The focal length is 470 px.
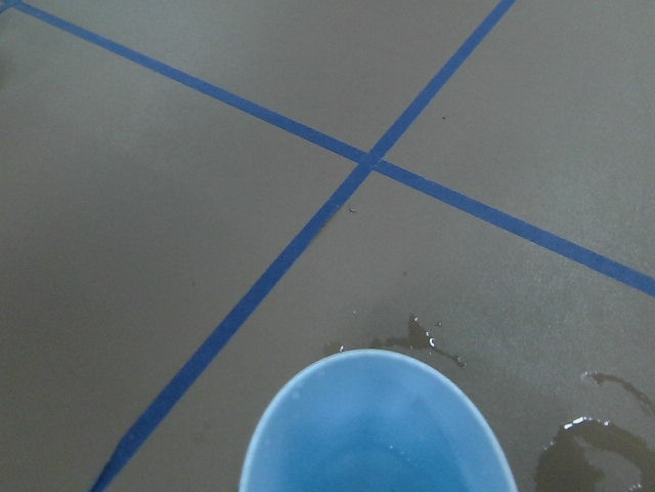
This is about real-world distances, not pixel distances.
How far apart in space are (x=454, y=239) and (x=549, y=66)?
16.4cm

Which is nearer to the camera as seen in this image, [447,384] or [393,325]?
[447,384]

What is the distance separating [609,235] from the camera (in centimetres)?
24.9

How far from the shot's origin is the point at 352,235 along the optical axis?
26.1cm

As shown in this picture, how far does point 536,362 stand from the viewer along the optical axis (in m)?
0.216

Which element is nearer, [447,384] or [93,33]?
[447,384]

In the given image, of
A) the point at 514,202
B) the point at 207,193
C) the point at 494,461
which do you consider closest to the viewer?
the point at 494,461

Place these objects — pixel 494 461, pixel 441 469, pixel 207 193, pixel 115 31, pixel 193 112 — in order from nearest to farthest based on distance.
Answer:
1. pixel 494 461
2. pixel 441 469
3. pixel 207 193
4. pixel 193 112
5. pixel 115 31

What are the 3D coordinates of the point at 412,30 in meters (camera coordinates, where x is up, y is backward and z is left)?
(0.163, -0.360, -0.065)

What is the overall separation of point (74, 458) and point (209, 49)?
11.52 inches

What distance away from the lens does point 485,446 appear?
0.145 metres

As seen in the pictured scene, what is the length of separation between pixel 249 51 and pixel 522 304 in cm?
26.8

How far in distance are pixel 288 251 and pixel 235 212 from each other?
0.141 ft

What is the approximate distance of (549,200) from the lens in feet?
0.867

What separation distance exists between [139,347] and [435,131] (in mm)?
213

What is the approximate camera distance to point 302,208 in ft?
0.901

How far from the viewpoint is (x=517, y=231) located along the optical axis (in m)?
0.255

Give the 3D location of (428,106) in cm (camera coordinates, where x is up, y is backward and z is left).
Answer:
(9.2, -31.3, -6.7)

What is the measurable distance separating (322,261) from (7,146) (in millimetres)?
241

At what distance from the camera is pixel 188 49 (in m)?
0.368

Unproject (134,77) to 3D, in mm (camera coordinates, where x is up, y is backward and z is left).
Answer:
(125, -355, 145)

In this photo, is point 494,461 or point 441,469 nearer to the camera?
point 494,461

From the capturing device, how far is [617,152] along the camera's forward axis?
27.9 centimetres
